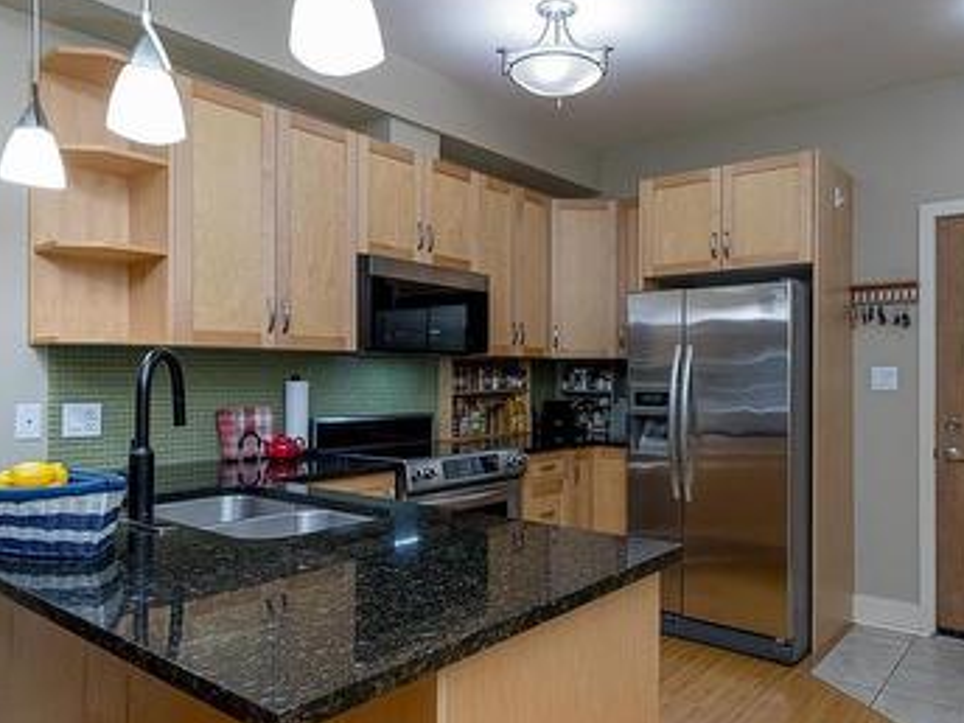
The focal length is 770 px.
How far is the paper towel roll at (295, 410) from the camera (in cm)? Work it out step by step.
Endpoints: (297, 375), (297, 440)
Real size: about 27.8 cm
Apparent size = 440 - 375 = 65 px
Distance = focal length * real size / apparent size = 770 * 27.8 / 65 = 329.3 cm
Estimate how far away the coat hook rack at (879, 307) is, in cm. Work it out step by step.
Endpoints: (848, 303), (917, 303)
Real size: about 34.5 cm
Apparent size = 917 - 848 = 69 px
Distance = focal length * real size / apparent size = 770 * 34.5 / 69 = 385.0 cm
